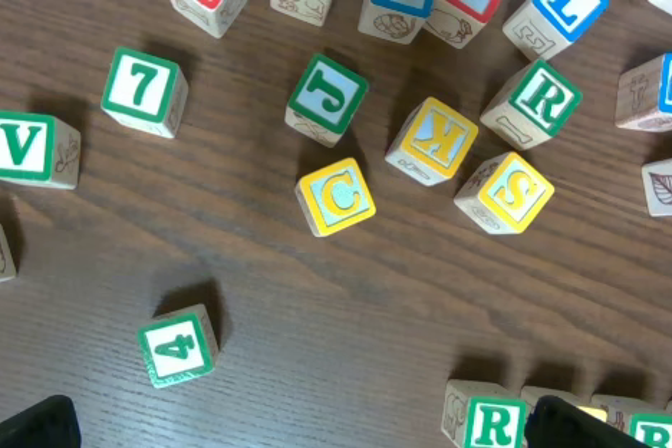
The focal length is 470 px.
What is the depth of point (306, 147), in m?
0.25
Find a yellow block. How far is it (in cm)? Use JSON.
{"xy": [332, 191], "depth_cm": 22.2}
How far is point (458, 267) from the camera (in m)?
0.26
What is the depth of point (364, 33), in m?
0.25
